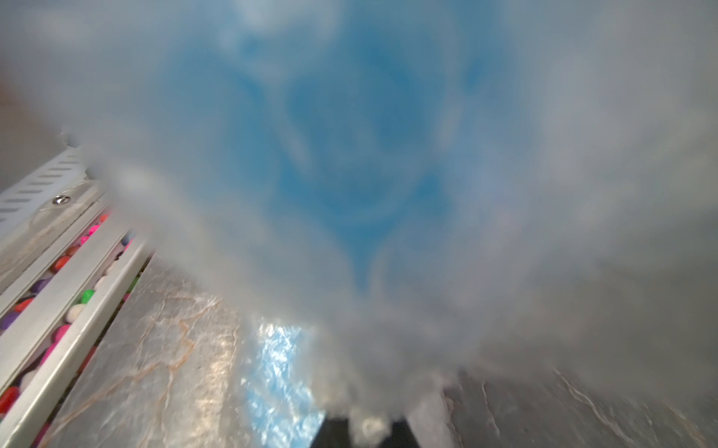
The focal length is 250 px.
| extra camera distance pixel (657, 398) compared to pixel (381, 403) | 0.05 meters |
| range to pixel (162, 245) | 0.18 meters |
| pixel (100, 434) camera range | 0.11 meters |
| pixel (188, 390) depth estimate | 0.12 meters |
